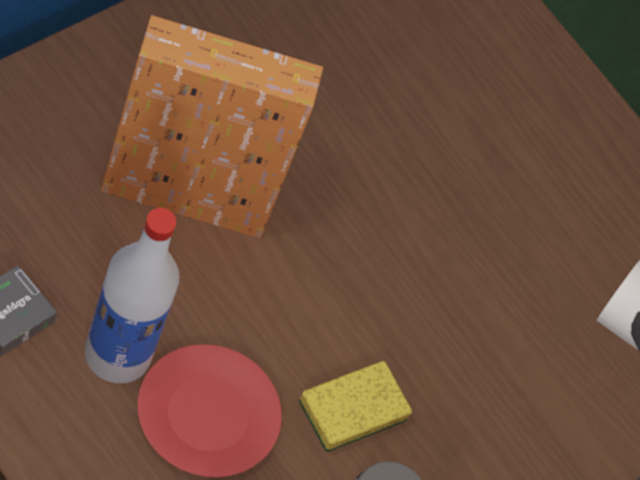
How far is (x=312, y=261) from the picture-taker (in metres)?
2.931

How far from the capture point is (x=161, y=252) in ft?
8.504

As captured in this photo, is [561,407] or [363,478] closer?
[363,478]

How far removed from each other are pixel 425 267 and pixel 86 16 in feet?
1.774

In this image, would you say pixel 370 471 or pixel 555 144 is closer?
pixel 370 471

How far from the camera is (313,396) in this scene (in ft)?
9.240

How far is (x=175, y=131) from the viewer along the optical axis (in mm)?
2778

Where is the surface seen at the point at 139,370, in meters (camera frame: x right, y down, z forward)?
(-0.200, 0.145, 2.787)

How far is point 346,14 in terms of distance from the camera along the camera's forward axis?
3.117 meters

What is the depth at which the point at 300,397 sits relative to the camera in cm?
284.0

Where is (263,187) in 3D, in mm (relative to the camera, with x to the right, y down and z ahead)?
(-64, -59, 2838)

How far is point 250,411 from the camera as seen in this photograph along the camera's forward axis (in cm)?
281.1

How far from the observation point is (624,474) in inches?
113.46

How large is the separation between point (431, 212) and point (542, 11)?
351mm

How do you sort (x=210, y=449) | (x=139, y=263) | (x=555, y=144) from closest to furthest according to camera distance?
(x=139, y=263)
(x=210, y=449)
(x=555, y=144)

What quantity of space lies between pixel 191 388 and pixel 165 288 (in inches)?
8.17

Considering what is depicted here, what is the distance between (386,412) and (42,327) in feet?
1.304
